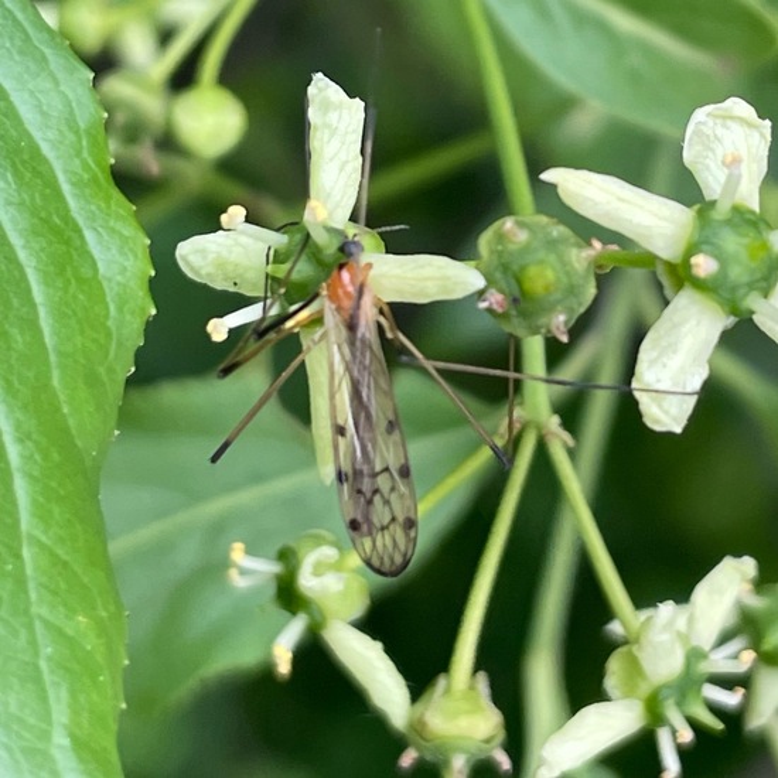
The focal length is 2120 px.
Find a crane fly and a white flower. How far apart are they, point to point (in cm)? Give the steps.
Crane fly: pixel (352, 413), depth ~ 6.6 cm
White flower: pixel (320, 218), depth ~ 6.5 cm
Gap in the image plane ~ 0.6 cm
Depth gap = 6.6 - 6.5 = 0.1 cm
Straight-line distance = sqrt(gap in the image plane**2 + depth gap**2) = sqrt(0.6**2 + 0.1**2) = 0.6 cm
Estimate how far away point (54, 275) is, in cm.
5.9
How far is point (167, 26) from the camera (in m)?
0.085
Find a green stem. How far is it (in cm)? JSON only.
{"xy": [488, 569], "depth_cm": 6.3}
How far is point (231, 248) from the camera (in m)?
0.064
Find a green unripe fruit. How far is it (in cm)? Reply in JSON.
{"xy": [535, 276], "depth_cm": 6.1}
